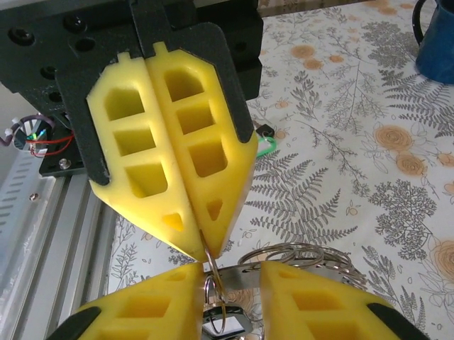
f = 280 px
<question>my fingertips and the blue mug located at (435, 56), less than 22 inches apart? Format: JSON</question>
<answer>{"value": true}</answer>
